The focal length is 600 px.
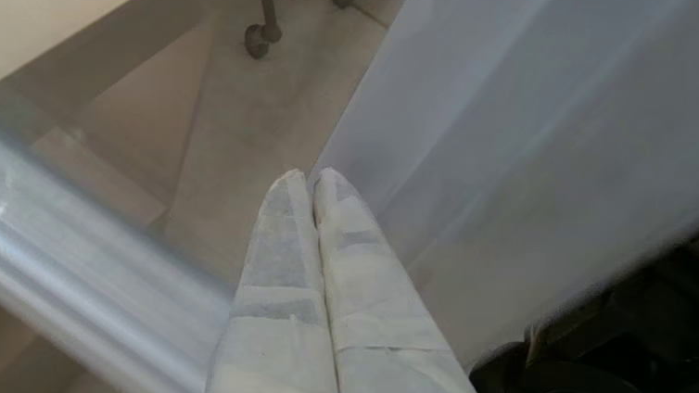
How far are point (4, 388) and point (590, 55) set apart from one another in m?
0.848

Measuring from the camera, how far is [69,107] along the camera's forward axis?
477 millimetres

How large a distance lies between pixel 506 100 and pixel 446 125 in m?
0.018

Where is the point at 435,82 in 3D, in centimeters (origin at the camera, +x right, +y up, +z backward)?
(2.4, 3.2, -18.0)

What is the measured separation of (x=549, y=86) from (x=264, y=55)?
1.806m

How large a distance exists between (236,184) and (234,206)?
73 mm

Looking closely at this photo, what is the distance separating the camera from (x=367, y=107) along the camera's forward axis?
192 millimetres

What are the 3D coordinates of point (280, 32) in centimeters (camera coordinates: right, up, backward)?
(-22.6, 52.1, -194.3)

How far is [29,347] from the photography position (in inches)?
29.30

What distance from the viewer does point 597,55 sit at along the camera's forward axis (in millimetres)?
166

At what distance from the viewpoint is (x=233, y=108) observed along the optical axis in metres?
1.724

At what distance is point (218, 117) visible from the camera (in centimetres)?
168.1

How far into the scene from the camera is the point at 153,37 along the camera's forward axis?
556mm

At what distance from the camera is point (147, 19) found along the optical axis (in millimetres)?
521

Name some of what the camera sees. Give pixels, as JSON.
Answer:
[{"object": "open door", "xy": [555, 122]}]
